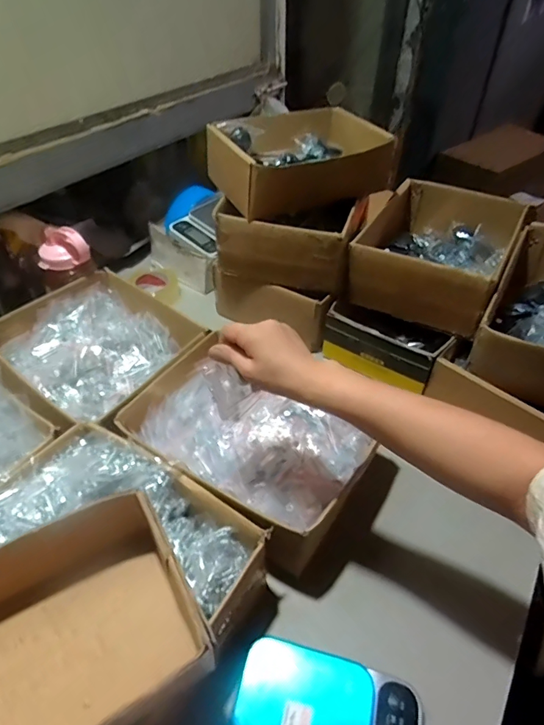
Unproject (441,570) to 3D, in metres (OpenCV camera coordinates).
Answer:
(0.231, 0.285, 0.628)

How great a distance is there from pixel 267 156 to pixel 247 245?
21.4cm

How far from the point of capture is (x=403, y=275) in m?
0.79

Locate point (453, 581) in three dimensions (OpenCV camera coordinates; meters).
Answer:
(0.246, 0.297, 0.623)

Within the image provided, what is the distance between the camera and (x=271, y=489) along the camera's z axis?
0.62 meters

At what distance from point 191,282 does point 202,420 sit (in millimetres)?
492

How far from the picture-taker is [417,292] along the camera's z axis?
2.604 feet

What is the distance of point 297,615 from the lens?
588 mm

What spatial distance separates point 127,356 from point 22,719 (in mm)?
564

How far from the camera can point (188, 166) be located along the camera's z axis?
4.630 feet

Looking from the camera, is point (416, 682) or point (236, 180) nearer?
point (416, 682)

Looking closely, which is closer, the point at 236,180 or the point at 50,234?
the point at 236,180

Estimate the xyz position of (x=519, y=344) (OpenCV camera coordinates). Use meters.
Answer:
(0.349, -0.025, 0.646)

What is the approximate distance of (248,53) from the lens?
120.7cm

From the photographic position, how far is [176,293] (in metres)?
1.07

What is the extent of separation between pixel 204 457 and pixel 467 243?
2.276 ft

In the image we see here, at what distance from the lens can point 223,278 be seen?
0.92 meters

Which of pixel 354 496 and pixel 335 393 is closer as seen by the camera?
pixel 335 393

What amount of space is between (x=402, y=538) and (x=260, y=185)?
591mm

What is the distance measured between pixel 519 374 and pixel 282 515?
40.3cm

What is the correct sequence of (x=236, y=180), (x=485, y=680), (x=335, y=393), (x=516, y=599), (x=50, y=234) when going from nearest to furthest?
(x=335, y=393)
(x=485, y=680)
(x=516, y=599)
(x=236, y=180)
(x=50, y=234)

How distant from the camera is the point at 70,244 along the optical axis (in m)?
0.87

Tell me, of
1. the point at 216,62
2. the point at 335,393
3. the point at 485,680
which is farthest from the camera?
the point at 216,62
